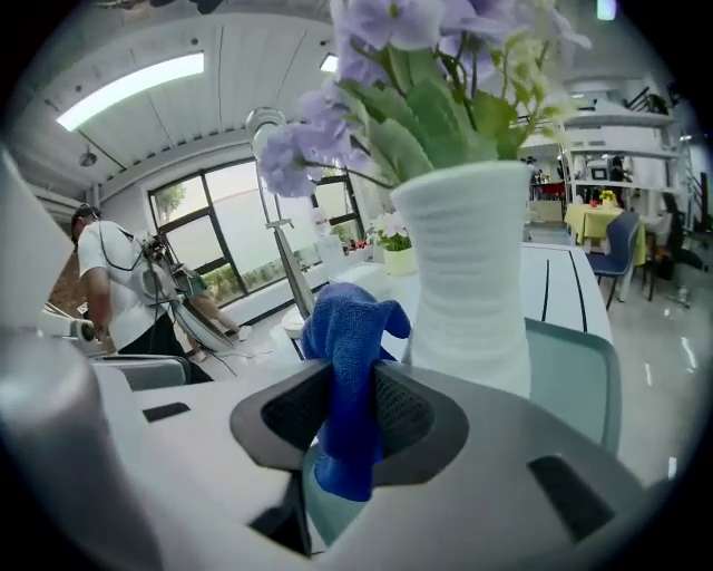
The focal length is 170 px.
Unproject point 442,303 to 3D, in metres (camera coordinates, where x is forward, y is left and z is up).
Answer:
(0.067, -0.038, -0.010)

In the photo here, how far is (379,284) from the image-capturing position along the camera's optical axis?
1.403ft

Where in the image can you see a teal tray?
[568,368]

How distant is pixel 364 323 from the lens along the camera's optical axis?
0.321 feet

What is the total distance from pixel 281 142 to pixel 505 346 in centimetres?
13.9

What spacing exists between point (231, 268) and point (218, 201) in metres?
1.114

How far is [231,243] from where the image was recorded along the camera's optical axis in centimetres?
233.4

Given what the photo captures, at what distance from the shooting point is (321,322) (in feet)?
0.337

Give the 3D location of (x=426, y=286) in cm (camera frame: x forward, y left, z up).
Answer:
(7.2, -3.2, -0.2)

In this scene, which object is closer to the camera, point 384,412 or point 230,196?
point 384,412

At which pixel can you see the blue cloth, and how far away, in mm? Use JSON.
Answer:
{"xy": [351, 357], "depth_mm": 89}

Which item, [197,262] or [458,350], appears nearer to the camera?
[458,350]

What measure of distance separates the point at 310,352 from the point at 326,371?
24mm

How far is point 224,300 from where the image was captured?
2.401 m

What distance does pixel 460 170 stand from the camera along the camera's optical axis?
38 millimetres

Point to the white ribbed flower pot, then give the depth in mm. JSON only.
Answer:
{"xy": [469, 279], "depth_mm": 55}

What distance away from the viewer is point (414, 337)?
9.0cm

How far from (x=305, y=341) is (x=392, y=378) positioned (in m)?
0.064

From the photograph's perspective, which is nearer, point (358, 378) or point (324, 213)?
point (358, 378)

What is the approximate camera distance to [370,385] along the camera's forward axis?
0.089 metres
